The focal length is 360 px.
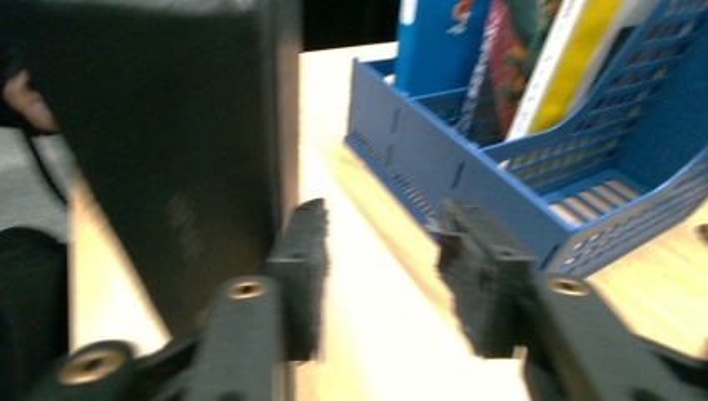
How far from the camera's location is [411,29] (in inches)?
12.99

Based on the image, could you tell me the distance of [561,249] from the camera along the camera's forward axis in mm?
204

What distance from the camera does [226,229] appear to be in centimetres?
8.0

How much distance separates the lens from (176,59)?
5.7 centimetres

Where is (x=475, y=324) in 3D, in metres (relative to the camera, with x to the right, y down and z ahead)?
(0.026, 0.026, 0.076)

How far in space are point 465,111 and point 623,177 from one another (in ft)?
0.67

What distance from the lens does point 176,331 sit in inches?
3.86

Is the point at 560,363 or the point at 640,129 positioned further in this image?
the point at 640,129

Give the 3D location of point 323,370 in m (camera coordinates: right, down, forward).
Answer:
(-0.018, 0.103, 0.219)

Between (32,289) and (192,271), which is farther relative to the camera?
(32,289)

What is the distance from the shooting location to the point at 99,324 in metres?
0.23

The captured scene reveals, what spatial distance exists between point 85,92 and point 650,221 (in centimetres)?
35.0

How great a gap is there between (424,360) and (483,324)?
0.18m

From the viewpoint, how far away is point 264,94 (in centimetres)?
6.3

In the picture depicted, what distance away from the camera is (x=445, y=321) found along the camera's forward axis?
0.25 metres

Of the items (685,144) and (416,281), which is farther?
(685,144)

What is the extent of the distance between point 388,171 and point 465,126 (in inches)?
3.23
